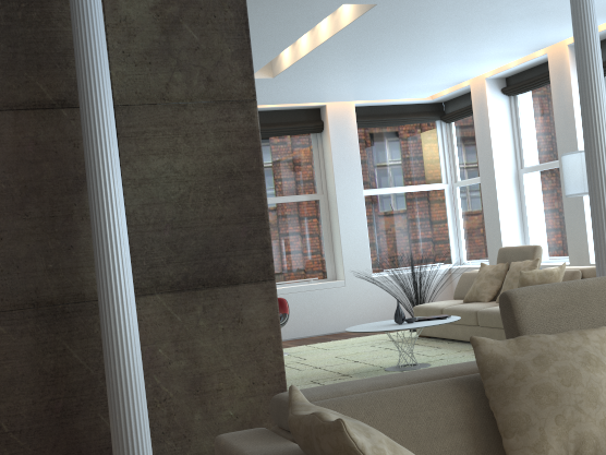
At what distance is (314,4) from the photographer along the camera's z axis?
7.43 meters

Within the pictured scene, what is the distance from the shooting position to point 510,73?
11.6 metres

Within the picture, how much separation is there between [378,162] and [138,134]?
834cm

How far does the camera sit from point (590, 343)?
311cm

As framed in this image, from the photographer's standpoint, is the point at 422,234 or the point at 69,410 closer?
the point at 69,410

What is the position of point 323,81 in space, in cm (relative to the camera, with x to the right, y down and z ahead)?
(23, -164, 1091)

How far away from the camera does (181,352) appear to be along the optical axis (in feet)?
17.2

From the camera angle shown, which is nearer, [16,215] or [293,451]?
[293,451]

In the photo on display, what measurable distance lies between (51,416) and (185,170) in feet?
4.71

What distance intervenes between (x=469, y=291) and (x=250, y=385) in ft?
17.6

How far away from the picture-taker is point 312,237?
13.0 m

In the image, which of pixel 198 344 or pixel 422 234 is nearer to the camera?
pixel 198 344

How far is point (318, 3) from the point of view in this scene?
7408 mm

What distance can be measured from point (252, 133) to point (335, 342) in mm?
6282

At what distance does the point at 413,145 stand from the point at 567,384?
10.7 meters

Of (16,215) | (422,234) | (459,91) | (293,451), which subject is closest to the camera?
(293,451)

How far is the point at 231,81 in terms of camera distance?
5396mm

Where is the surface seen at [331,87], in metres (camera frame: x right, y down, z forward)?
(0.35, -1.64, 11.42)

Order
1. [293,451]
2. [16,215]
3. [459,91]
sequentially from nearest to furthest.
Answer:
[293,451] < [16,215] < [459,91]

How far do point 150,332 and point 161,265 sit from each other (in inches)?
14.0

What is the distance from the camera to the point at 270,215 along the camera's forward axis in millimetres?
12812

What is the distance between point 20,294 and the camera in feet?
16.4

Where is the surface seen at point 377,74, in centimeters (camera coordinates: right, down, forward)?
(84, -171, 1079)
